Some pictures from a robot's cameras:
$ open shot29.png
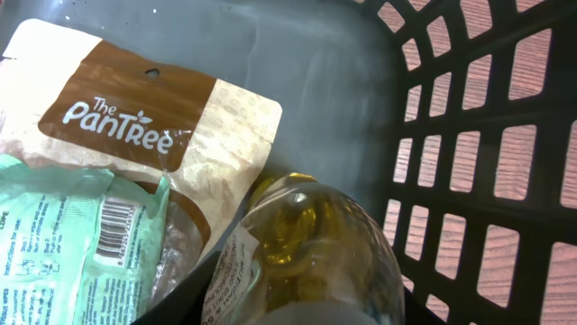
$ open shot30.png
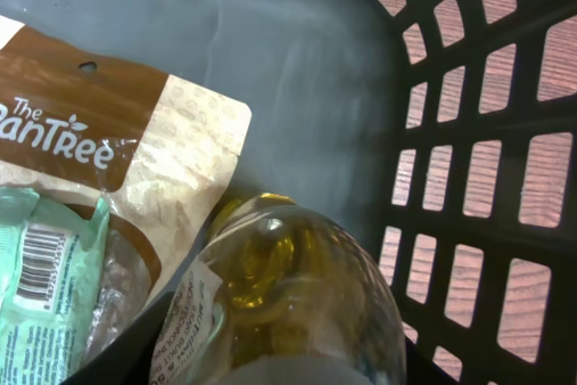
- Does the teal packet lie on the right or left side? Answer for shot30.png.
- left
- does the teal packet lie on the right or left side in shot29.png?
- left
